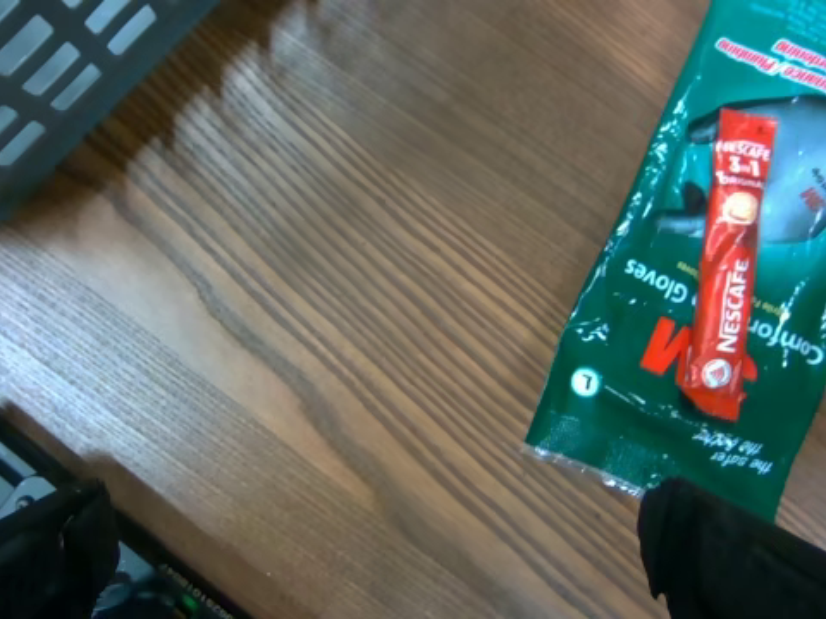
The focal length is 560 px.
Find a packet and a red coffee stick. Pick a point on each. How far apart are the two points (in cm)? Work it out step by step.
Packet: at (819, 66), depth ≈ 28.7 cm
Red coffee stick: at (713, 379), depth ≈ 27.9 cm
Offset in the image plane ≈ 17.3 cm
Depth offset = 28.7 - 27.9 = 0.8 cm
Total distance = √(offset in the image plane² + depth offset²) = √(17.3² + 0.8²) = 17.3 cm
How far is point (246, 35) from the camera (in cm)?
30.4
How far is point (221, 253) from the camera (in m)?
0.300
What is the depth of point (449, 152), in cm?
30.3
